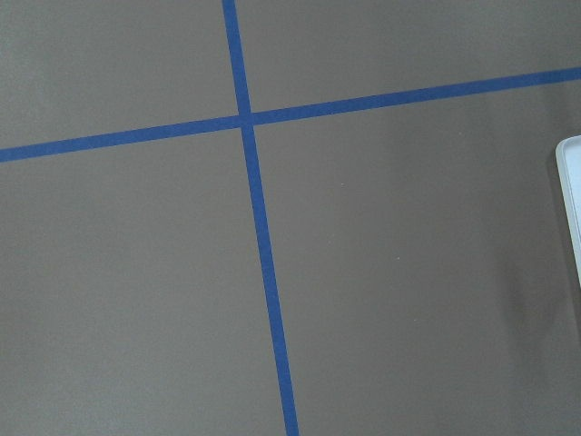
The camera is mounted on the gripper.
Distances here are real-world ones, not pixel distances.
| Euclidean the point at [341, 94]–the point at [83, 368] | 11.6 inches |
| d(the point at [463, 223], the point at [409, 152]) | 2.8 inches |
| camera depth of the point at [566, 68] | 13.3 inches |
| estimated 3D distance, the point at [103, 72] to the point at [566, 68] | 14.5 inches |
| viewer distance to the point at [409, 152] | 13.2 inches |
